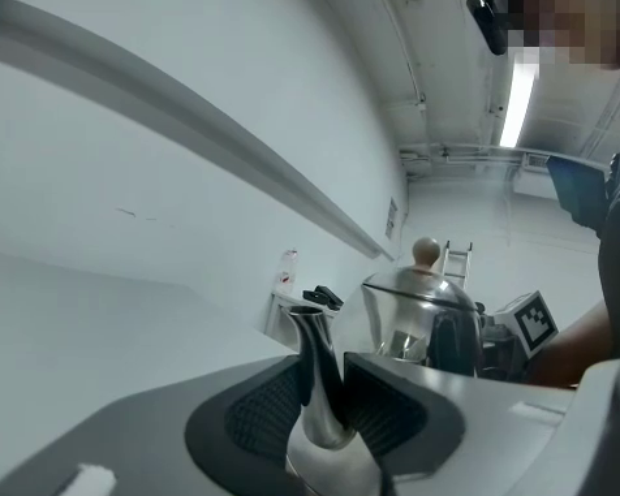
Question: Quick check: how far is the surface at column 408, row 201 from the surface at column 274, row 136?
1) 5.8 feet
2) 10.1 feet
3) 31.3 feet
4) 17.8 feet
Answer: 2) 10.1 feet

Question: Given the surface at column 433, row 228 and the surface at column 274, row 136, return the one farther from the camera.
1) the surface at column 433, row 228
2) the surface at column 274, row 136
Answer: 1) the surface at column 433, row 228

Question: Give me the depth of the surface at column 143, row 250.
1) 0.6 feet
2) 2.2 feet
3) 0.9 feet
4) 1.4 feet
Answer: 2) 2.2 feet

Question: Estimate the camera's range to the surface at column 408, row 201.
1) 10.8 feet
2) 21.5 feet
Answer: 1) 10.8 feet

